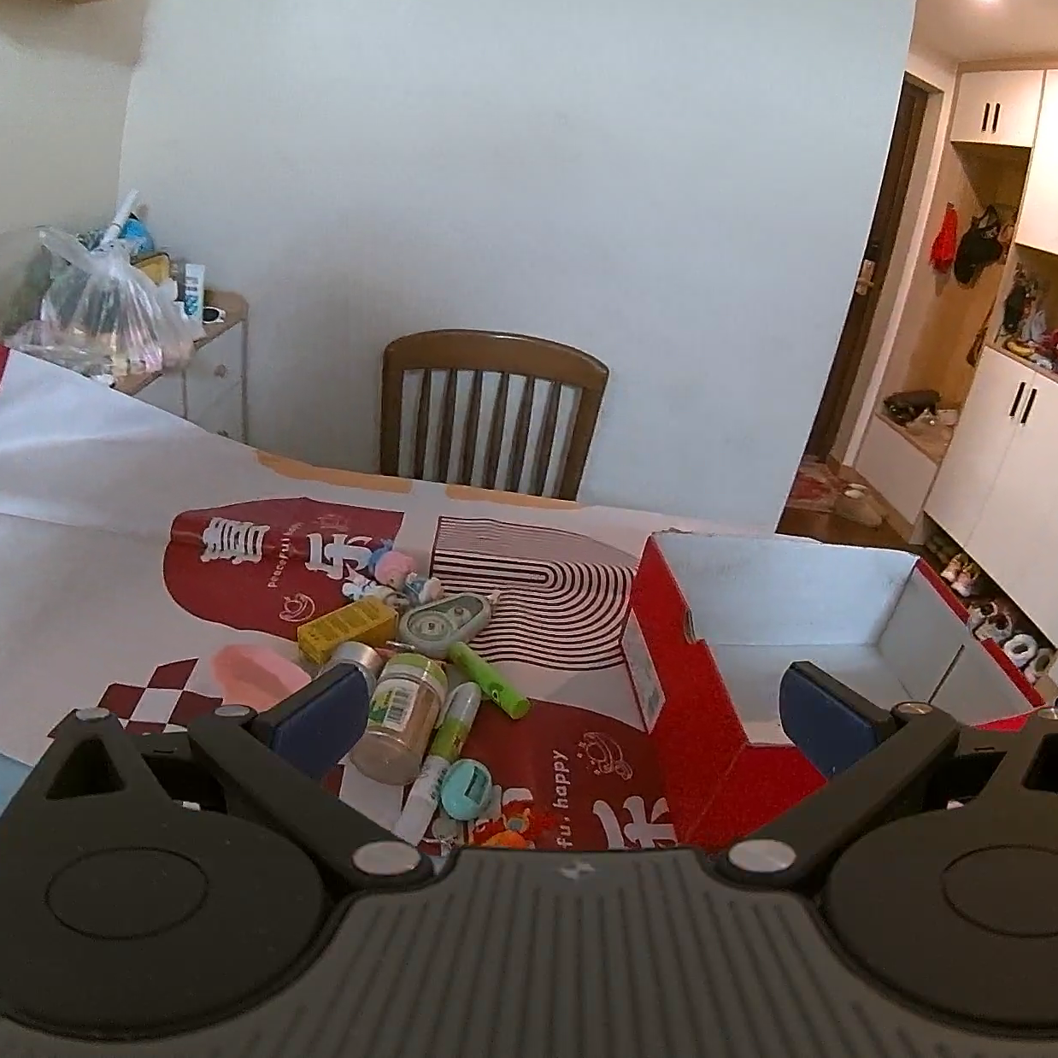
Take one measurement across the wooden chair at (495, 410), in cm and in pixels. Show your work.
Actual size ~ 44.9 cm
Endpoints: (380, 394), (595, 425)
Apparent size = sqrt((595 - 380)**2 + (425 - 394)**2) = 217 px
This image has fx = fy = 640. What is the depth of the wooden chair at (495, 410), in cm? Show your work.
Depth = focal length * actual size / apparent size = 640 * 44.9 / 217 = 132.4 cm
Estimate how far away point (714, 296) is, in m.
1.275
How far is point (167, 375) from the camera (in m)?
0.852
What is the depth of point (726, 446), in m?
1.455
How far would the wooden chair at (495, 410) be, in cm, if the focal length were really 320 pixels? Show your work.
Depth = focal length * actual size / apparent size = 320 * 44.9 / 217 = 66.2 cm
